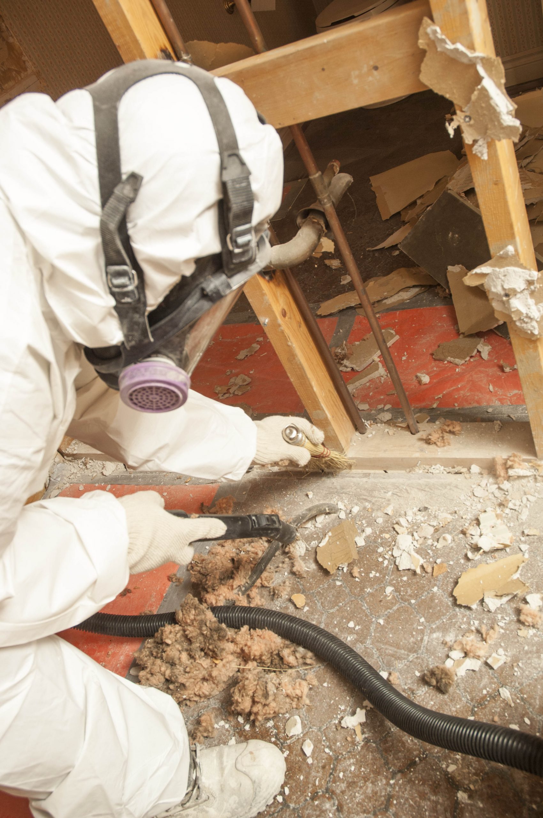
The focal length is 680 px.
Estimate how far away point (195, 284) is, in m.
0.74
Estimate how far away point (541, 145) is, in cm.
165.9
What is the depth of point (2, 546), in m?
0.73
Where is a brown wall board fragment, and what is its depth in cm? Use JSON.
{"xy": [379, 289], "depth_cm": 163.4}
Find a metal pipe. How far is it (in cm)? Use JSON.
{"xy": [323, 348], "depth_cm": 116.7}
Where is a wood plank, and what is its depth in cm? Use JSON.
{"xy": [450, 456], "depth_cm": 112.9}
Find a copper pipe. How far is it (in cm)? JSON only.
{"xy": [351, 268], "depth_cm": 103.5}
